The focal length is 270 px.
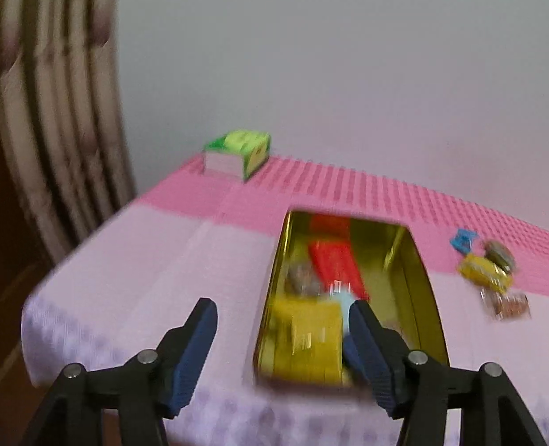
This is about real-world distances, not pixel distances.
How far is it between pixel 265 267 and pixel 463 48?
58.6cm

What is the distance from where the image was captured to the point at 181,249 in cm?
36.5

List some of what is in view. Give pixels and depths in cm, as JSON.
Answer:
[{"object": "red pack", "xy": [335, 265], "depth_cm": 33.7}, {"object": "yellow pack", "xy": [309, 341], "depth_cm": 23.0}]

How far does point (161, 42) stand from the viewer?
0.569 m

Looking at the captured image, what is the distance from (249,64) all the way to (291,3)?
17.8 cm

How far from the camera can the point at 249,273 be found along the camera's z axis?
34.0cm

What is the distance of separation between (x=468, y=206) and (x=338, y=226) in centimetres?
39.9

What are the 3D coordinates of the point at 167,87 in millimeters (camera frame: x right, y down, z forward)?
(-296, -374, 644)

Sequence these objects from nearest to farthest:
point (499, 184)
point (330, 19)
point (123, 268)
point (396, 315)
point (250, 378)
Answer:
point (250, 378)
point (396, 315)
point (123, 268)
point (330, 19)
point (499, 184)

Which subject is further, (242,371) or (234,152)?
(234,152)

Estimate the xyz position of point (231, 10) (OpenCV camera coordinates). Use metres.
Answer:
(-0.103, -0.492, 0.483)

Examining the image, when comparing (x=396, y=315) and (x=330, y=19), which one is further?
(x=330, y=19)

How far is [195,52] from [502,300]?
2.655 ft

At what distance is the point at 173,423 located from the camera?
0.180 meters

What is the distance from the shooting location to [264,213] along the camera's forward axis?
44.7cm

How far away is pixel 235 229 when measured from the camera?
40.8 centimetres

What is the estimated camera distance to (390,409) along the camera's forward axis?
59 mm

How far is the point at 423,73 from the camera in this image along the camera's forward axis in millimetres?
444
